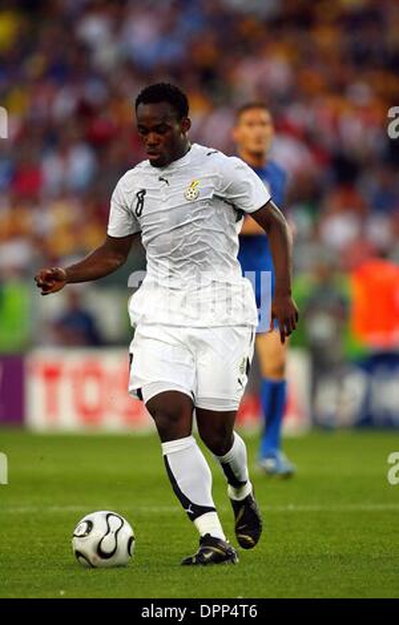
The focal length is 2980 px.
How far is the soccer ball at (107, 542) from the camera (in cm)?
1306.2
